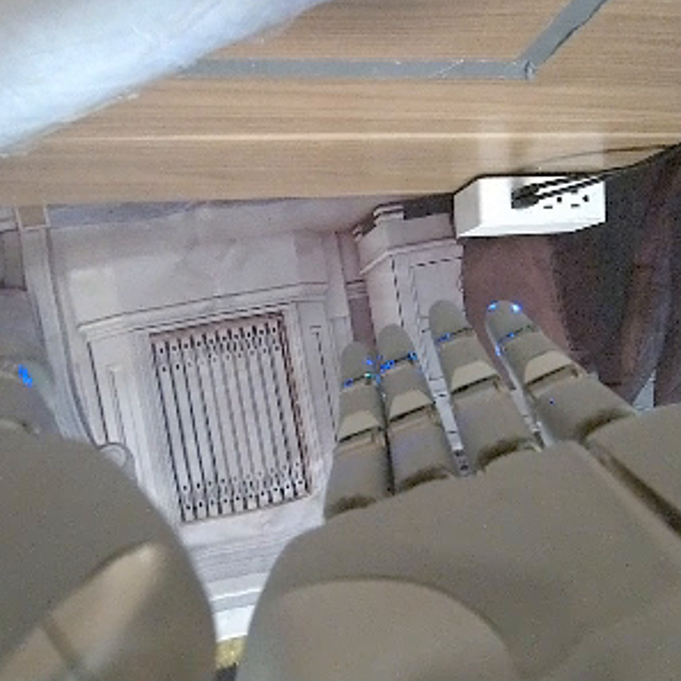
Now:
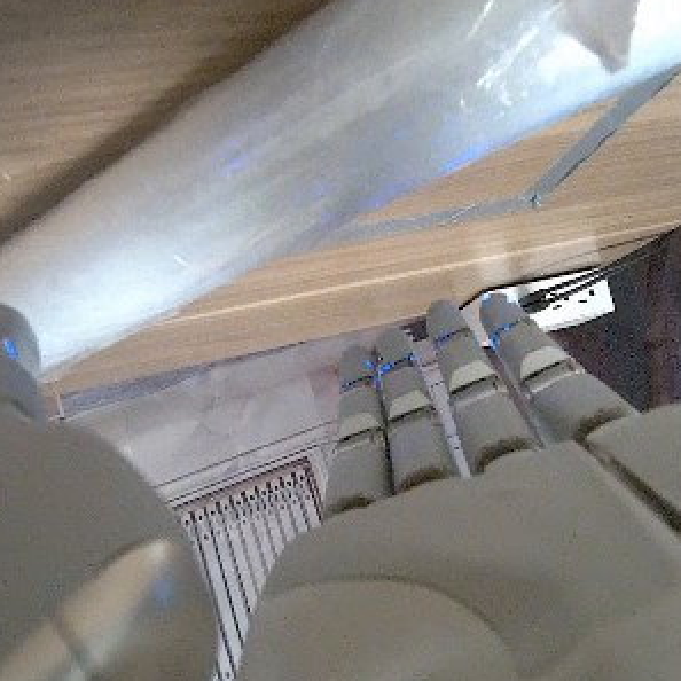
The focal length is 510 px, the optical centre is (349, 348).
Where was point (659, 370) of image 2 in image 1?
[638, 294]
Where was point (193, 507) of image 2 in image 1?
[168, 337]
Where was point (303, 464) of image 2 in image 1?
[277, 317]
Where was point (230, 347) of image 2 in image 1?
[217, 186]
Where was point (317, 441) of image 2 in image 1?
[293, 298]
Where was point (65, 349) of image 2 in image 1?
[30, 114]
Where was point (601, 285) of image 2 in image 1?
[597, 190]
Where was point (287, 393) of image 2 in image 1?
[271, 246]
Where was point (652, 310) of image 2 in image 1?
[646, 232]
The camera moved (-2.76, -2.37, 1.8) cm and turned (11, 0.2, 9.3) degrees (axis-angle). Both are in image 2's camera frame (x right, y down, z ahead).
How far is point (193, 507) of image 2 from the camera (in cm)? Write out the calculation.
Same point in image 1: (168, 337)
Lens distortion: small, but non-square pixels can throw off triangulation
Depth ~ 50.0 cm
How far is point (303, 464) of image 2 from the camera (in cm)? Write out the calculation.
Same point in image 1: (277, 317)
Lens distortion: small, but non-square pixels can throw off triangulation
Depth ~ 52.7 cm
